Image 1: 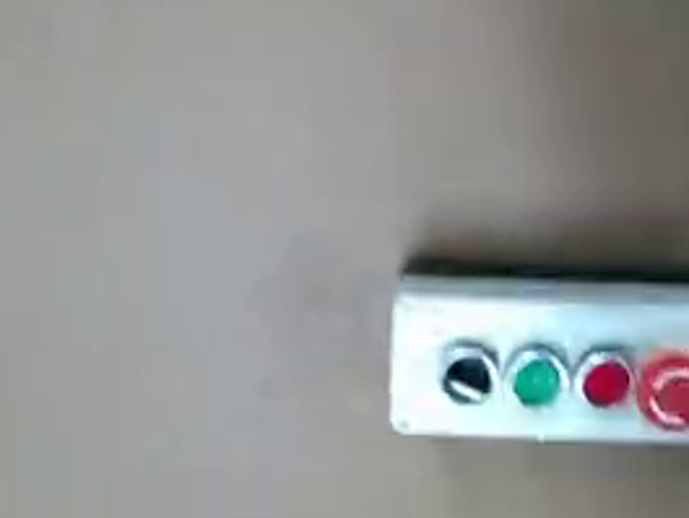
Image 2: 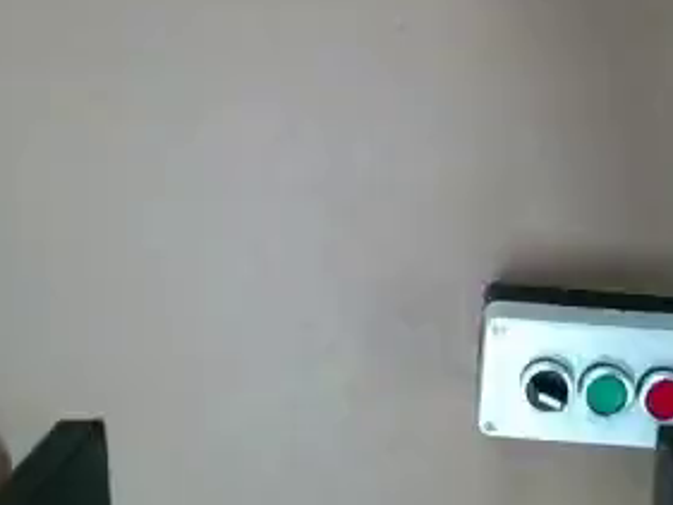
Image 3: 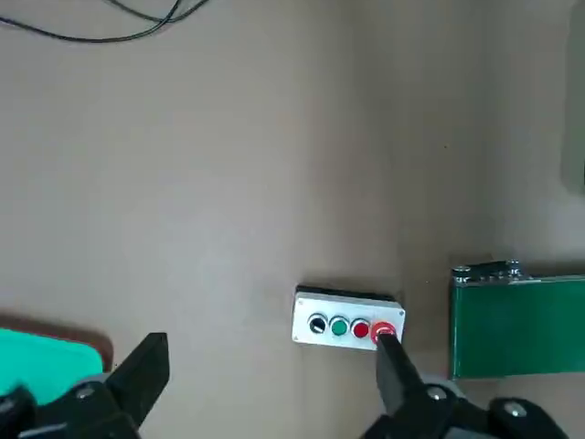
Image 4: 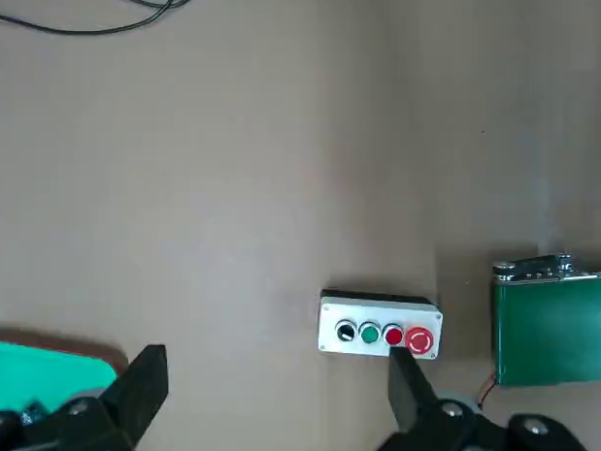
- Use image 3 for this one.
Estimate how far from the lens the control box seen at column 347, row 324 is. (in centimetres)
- Maybe 53.8 cm.
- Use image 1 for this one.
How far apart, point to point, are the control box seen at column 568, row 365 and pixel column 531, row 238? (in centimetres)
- Looks like 8.3 cm.
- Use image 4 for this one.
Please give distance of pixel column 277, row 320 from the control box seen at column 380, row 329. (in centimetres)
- 16.6 cm
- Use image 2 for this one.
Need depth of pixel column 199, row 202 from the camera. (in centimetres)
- It's about 60.0 cm away.
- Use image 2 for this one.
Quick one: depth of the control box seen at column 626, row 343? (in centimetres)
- That's 52.1 cm.
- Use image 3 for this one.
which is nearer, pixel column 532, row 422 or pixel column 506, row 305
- I'd say pixel column 532, row 422.
